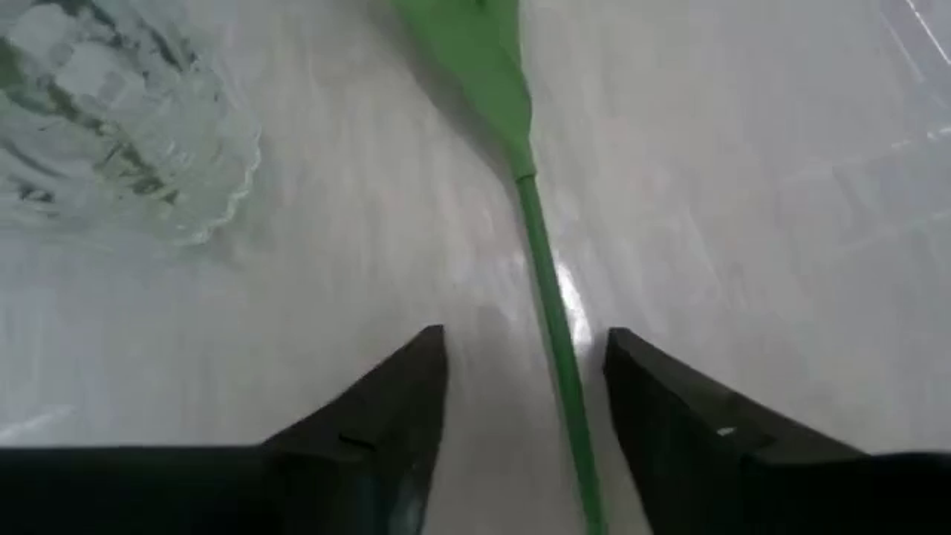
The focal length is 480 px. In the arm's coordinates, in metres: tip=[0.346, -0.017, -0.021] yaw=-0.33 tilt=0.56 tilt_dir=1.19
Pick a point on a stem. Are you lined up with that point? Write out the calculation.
Stem: at (553, 321)
Going straight down, the gripper lands at: (528, 352)
Error right in the image ~ 0.002 m
Error up in the image ~ 0.005 m
Image right, in the arm's axes = (cos(yaw), sin(yaw)) = (cos(-0.33), sin(-0.33)) = (0.946, -0.324)
Image up, in the arm's axes = (-sin(yaw), cos(yaw)) = (0.324, 0.946)
Move = error right * image right + error up * image up = 0.002 * (0.946, -0.324) + 0.005 * (0.324, 0.946) = (0.004, 0.004) m
Goal = tip + move = (0.346, -0.017) + (0.004, 0.004) = (0.350, -0.013) m
Length of the move = sqrt(0.004**2 + 0.004**2) = 0.006 m
Lined up (within 0.02 m)? 0.006 < 0.02, so yes
